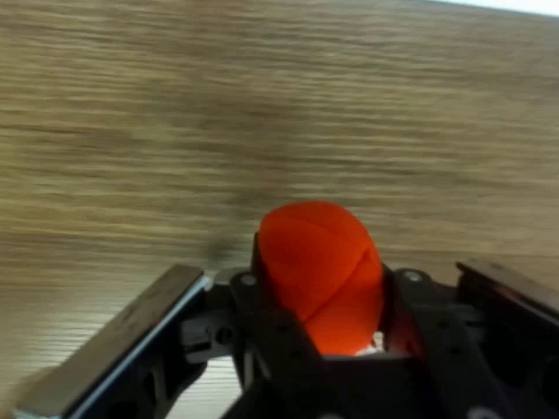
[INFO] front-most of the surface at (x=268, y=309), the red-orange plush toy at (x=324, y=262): surface at (x=268, y=309)
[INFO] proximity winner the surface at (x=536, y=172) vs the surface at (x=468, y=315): surface at (x=468, y=315)
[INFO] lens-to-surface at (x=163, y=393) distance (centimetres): 10.6
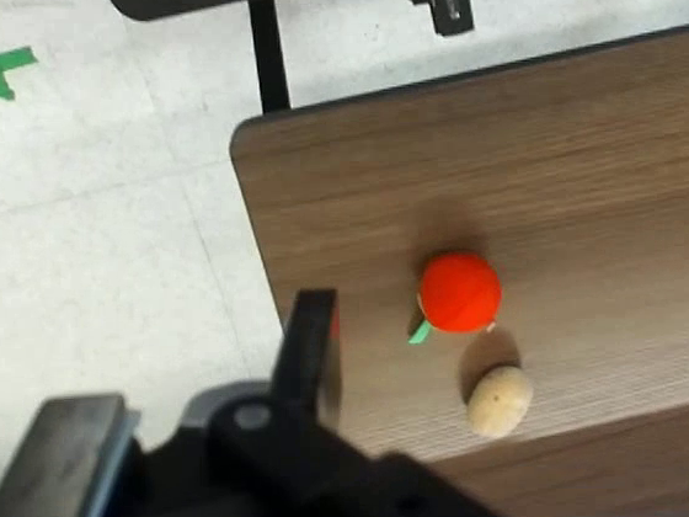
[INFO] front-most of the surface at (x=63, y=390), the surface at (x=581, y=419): surface at (x=581, y=419)
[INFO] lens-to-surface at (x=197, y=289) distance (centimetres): 146.3
